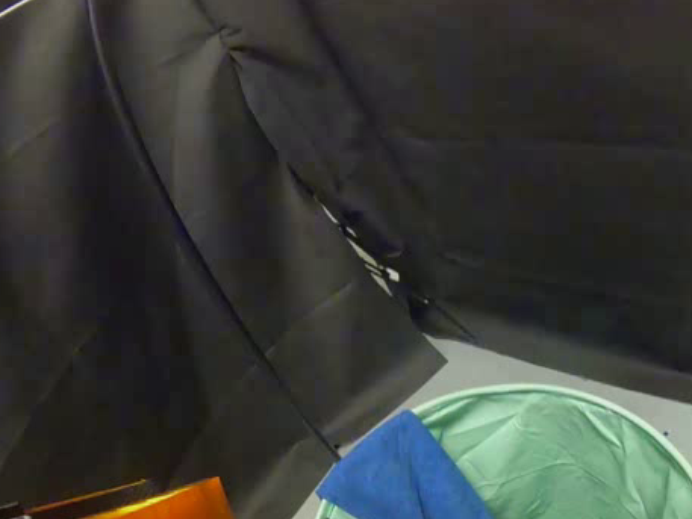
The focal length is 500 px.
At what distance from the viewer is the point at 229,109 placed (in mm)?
1004

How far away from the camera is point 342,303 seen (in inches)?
47.65

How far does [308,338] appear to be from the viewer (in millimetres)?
1191

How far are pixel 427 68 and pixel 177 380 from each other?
0.94m

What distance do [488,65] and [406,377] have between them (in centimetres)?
97.6

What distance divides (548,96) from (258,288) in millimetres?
757

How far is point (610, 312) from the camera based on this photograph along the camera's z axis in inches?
34.79

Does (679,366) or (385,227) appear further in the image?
(385,227)

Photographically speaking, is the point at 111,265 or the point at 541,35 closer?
the point at 541,35

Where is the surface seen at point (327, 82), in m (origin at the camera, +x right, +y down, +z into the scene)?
(-0.063, -0.407, 0.934)

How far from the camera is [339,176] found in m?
1.11

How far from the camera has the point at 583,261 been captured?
0.85 metres

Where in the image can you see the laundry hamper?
[660, 480]

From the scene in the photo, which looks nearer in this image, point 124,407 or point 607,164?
point 607,164

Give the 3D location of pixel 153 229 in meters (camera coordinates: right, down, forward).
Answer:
(-0.438, -0.094, 1.031)

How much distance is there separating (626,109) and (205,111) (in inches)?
31.85

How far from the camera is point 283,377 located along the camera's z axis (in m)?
1.18

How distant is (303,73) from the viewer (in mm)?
946
